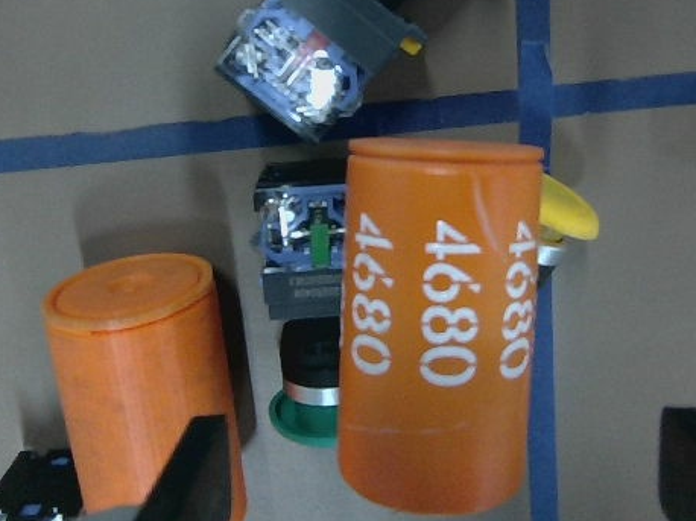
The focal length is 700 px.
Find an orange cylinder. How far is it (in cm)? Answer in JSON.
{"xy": [439, 341], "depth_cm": 14.2}
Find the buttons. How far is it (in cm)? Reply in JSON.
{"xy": [329, 44], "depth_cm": 17.6}
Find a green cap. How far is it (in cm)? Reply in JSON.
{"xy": [300, 419], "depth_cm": 20.3}
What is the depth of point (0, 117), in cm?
20.5
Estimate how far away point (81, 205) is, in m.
0.214
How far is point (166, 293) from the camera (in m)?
0.188
